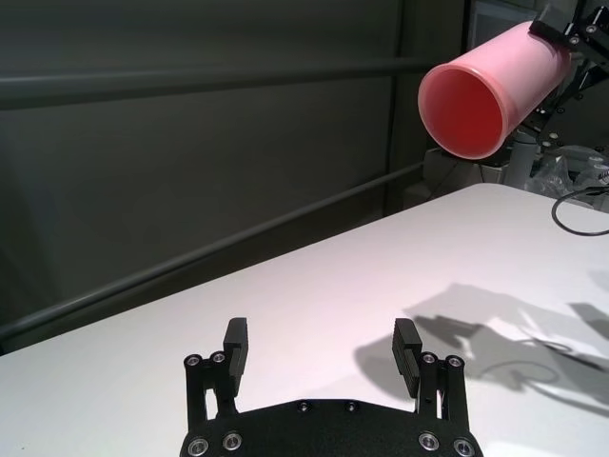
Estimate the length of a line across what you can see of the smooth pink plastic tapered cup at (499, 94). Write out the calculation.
Actual size ~ 5.6 cm
Edges: (459, 56), (524, 117)
Size in the image = sqrt((524 - 459)**2 + (117 - 56)**2) = 89 px
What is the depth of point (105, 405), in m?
0.312
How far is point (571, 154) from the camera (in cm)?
132.2
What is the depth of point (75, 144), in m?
0.724
